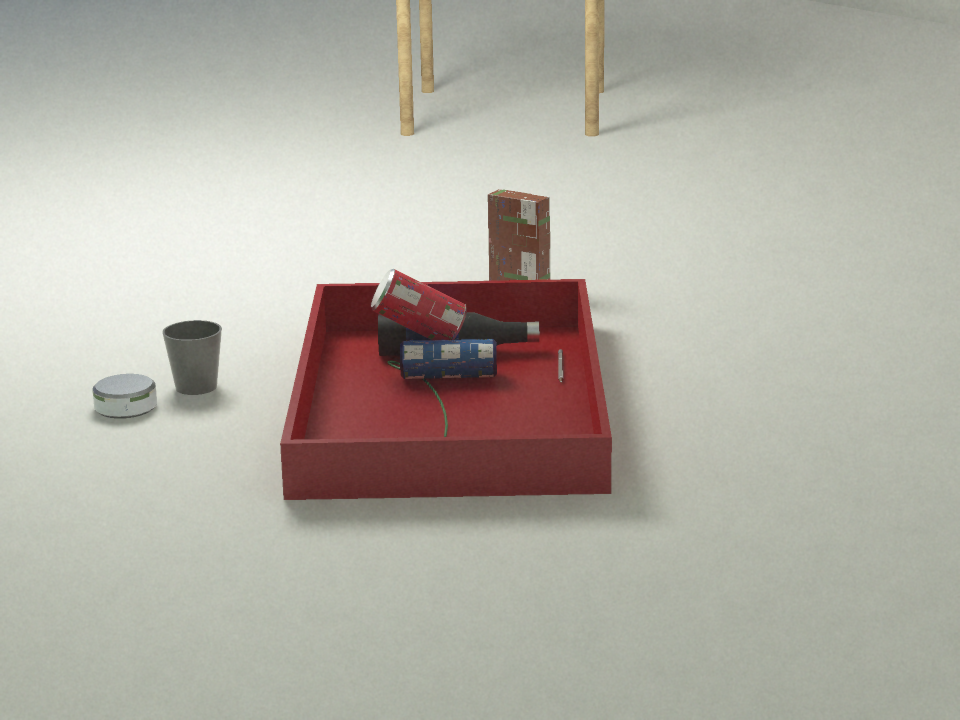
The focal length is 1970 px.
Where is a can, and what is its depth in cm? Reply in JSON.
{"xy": [448, 359], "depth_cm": 272.7}
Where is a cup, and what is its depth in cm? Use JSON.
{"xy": [193, 355], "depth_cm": 270.4}
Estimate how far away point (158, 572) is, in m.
2.230
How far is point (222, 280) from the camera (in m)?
3.199
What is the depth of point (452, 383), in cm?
274.7
